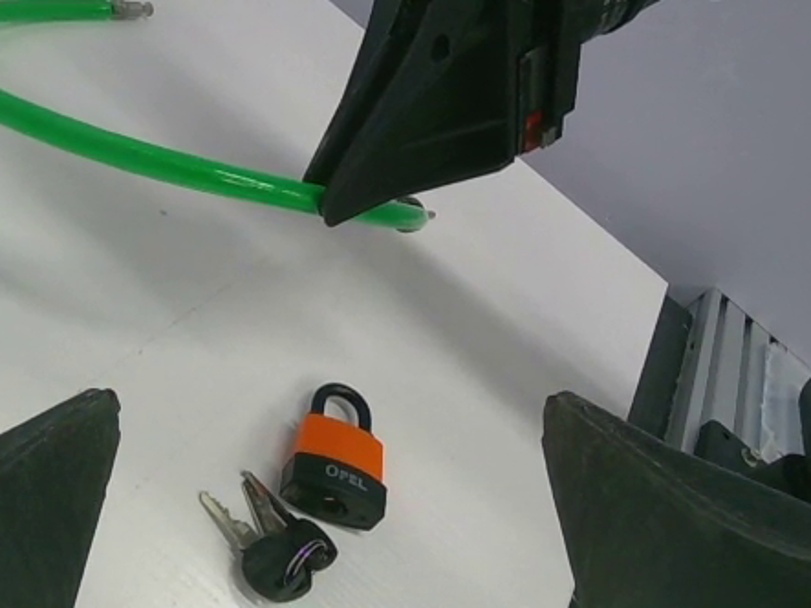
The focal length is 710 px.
The padlock is roughly 1.6 inches across.
The key at <313, 544> and the padlock at <330, 482> sit about 1.1 inches from each other.
